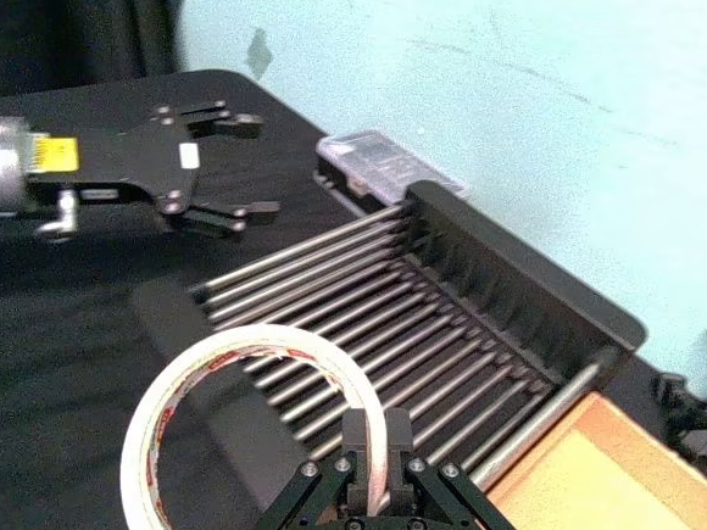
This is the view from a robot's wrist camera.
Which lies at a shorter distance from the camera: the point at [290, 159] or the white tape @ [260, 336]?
the white tape @ [260, 336]

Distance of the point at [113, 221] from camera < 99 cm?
yep

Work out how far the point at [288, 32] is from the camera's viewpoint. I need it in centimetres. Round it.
67 cm

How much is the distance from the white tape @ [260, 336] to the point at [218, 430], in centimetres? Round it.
7 cm

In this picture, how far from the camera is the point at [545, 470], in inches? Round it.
13 in

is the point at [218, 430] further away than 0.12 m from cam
yep

